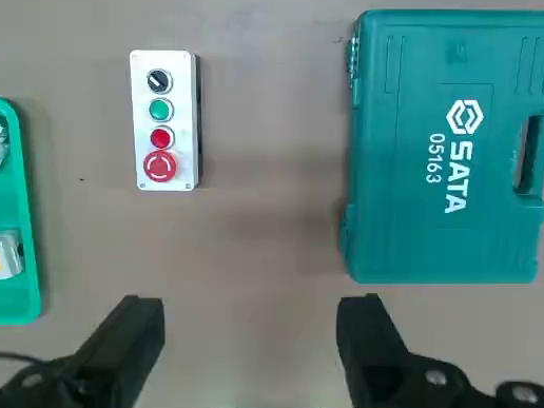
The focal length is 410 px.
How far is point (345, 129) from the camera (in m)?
0.56
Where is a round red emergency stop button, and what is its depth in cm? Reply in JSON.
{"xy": [160, 166], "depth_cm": 48.4}
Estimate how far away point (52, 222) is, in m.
0.59
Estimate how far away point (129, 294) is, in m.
0.61
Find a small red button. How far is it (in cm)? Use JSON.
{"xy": [160, 136], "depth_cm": 48.5}
